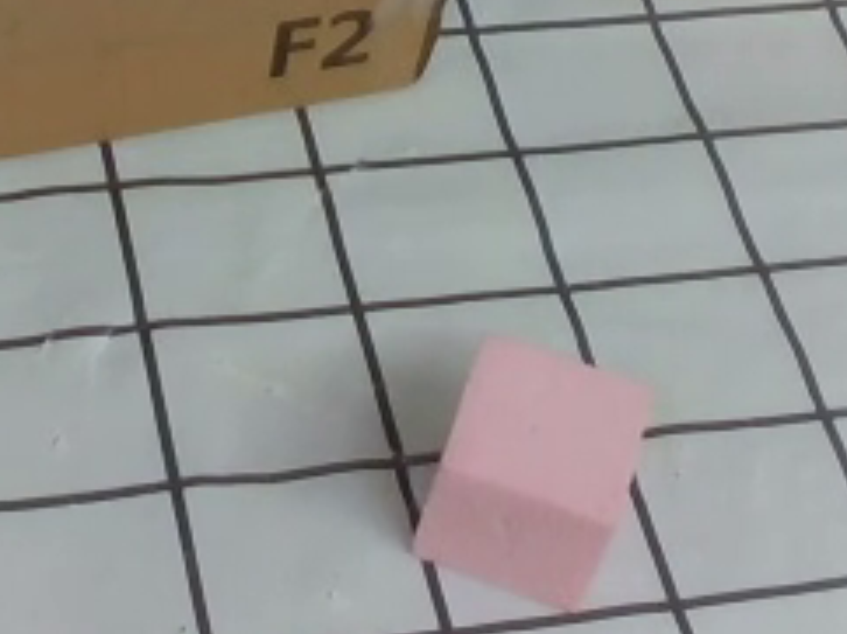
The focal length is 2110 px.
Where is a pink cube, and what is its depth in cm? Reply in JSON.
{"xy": [537, 464], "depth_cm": 39.7}
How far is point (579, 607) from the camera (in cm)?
41.6
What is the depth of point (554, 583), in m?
0.410
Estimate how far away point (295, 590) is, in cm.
41.3
